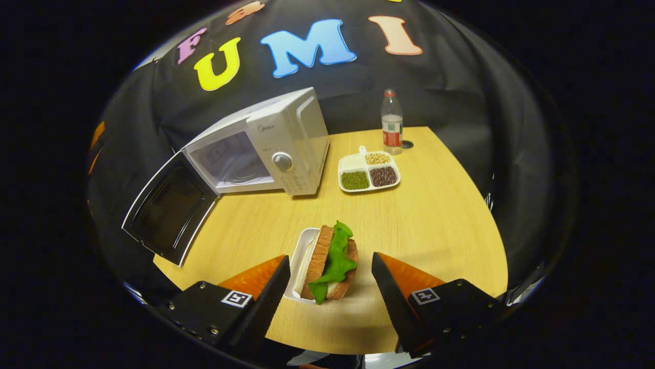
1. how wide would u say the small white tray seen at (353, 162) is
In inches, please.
6.3
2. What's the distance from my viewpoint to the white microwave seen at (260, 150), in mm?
315
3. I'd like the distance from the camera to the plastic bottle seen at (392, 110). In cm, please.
36.8
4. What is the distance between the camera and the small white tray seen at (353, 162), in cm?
46.4
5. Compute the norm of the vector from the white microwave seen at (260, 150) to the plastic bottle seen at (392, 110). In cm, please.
34.8
